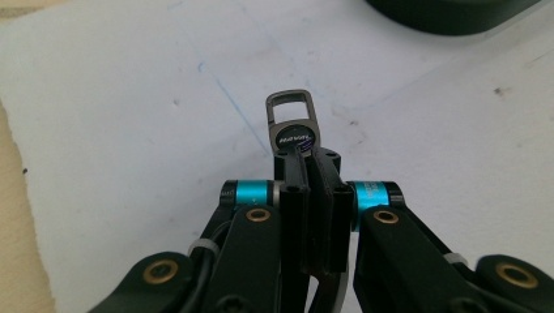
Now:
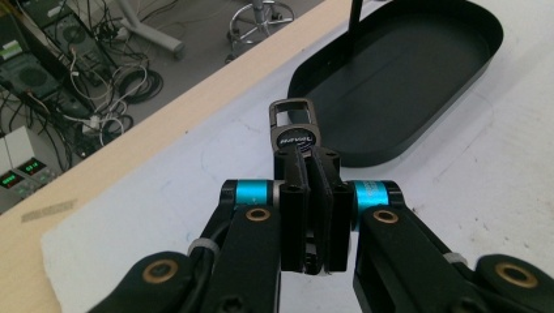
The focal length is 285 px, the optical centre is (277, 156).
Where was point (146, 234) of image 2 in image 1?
[144, 54]
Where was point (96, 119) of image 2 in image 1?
out of view
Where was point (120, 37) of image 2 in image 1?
out of view
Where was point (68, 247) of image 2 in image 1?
[27, 50]
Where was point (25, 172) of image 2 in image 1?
out of view
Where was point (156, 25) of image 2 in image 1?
out of view
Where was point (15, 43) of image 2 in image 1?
out of view
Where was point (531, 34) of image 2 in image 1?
out of view
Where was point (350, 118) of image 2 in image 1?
out of view
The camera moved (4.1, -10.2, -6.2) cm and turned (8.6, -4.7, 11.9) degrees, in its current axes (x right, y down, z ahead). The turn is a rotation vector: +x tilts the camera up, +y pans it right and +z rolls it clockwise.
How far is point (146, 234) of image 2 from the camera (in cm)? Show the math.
Match in image 1: (144, 54)
Lens distortion: small
Without the rotation = (144, 54) rotated by (-8.6, 4.7, -11.9) degrees = (163, 127)
Parallax in y = 127 − 234 = -107 px
Pixels from centre = 127 − 156 = -29 px
Depth = (focal length × move down − pixels from centre × move ahead) / parallax = (285 × (-10.2) − (-29) × (-6.2)) / (-107) = (-2907 − 179.8) / (-107) = -3086.8 / (-107) = 28.8 cm
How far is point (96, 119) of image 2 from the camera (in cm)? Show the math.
Match in image 1: out of view, so can't triangulate
Estimated depth ≈ 125.5 cm
